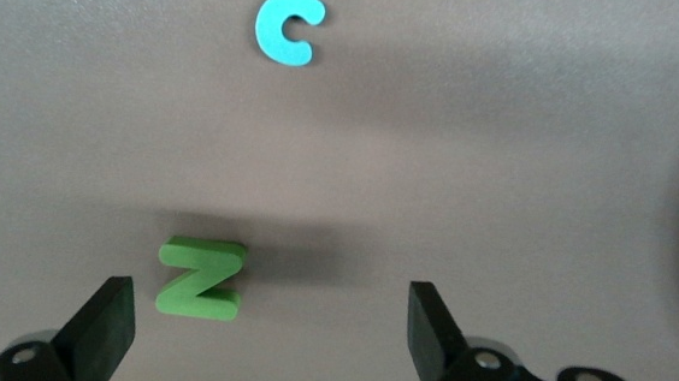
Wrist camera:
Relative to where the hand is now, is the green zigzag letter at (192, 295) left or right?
left
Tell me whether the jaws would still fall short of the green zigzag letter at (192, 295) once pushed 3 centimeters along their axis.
no
